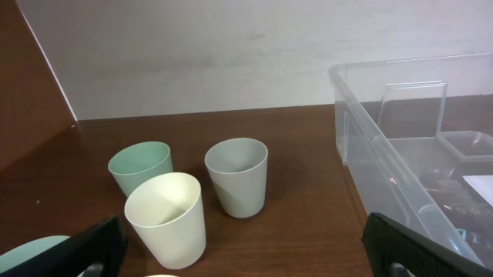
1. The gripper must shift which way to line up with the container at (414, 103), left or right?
right
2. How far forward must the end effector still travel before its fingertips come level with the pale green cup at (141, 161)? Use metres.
around 0.237 m
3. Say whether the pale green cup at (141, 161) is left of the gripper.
yes
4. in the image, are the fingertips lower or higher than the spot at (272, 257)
higher
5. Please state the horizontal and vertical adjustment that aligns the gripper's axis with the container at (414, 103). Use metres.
0.276 m to the right, then 0.054 m down
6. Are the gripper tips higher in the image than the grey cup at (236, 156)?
no
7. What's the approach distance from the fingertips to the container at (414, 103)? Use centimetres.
around 32.1 cm
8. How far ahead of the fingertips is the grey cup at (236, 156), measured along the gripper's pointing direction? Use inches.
around 9.0 in
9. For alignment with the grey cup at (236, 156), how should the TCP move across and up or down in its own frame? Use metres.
0.014 m to the left, then 0.101 m down
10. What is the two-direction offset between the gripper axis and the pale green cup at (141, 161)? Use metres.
0.152 m to the left, then 0.116 m down
